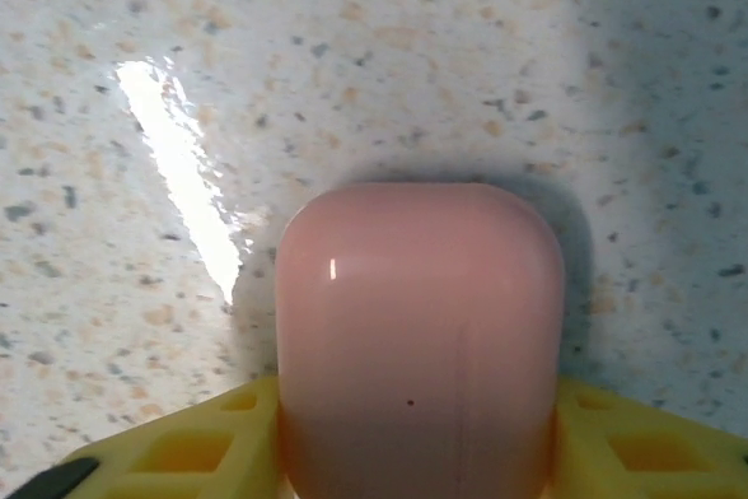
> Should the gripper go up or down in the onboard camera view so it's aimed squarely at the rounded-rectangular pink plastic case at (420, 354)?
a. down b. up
b
